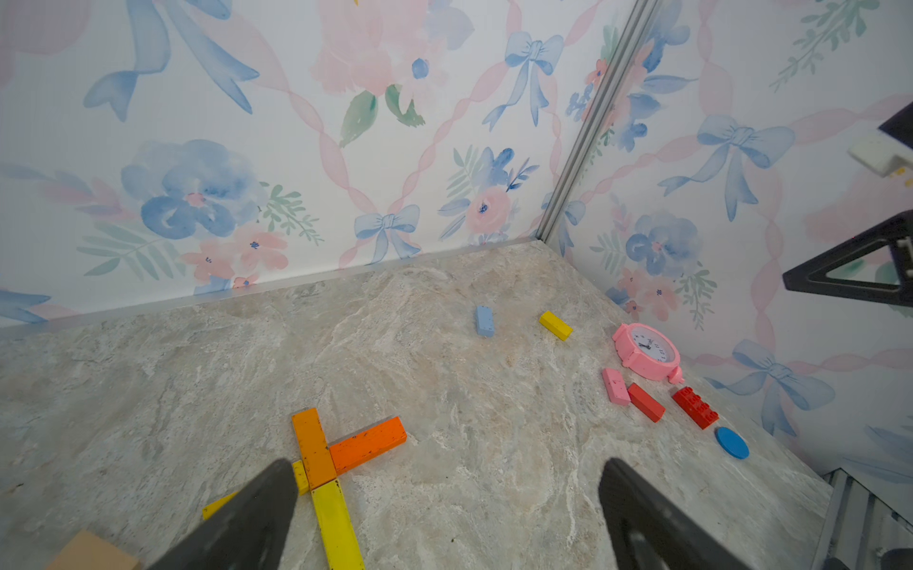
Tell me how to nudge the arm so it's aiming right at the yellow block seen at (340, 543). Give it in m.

0.106 to the left; 0.258 down

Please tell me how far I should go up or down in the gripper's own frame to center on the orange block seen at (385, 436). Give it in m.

0.241 down

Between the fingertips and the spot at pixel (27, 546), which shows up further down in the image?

the spot at pixel (27, 546)

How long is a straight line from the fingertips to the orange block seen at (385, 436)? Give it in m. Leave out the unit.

0.331

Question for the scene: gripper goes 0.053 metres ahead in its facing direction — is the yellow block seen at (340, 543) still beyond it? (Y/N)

Y

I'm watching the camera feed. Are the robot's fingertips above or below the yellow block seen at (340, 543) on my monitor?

above

